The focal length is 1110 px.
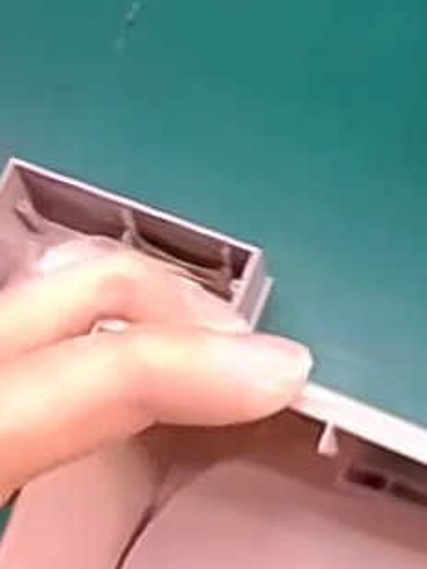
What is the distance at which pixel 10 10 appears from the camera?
482 millimetres

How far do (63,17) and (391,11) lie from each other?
0.14m

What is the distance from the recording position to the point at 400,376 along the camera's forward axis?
1.554 feet

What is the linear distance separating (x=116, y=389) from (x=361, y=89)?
1.126 ft

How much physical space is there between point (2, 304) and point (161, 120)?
30.4cm

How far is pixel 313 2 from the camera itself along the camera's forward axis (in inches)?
19.14

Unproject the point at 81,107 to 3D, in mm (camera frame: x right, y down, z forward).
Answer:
(-57, -77, 486)

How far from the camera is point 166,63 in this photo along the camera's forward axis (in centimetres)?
48.8

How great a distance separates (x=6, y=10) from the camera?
1.582ft

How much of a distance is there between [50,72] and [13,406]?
0.33m

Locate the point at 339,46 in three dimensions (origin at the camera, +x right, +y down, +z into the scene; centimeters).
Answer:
(5.6, -10.6, 48.7)

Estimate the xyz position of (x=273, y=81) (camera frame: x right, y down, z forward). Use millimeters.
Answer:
(27, -91, 491)

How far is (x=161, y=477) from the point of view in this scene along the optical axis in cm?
23.5

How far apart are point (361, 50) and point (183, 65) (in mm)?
80

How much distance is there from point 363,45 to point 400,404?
0.16 meters

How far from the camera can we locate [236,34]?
48.9 centimetres

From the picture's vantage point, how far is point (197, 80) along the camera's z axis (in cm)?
49.0

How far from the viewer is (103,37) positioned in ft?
1.59
